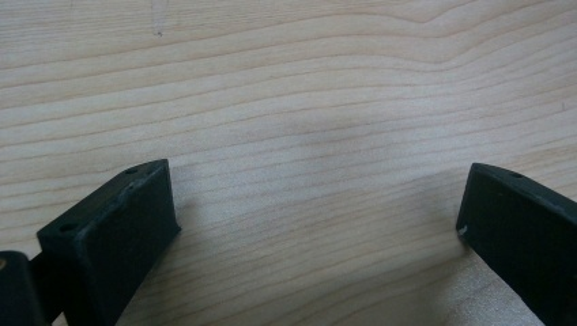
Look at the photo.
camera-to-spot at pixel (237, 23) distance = 13.5 centimeters
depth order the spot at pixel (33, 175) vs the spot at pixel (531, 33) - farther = the spot at pixel (531, 33)
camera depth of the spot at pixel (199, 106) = 11.6 centimeters
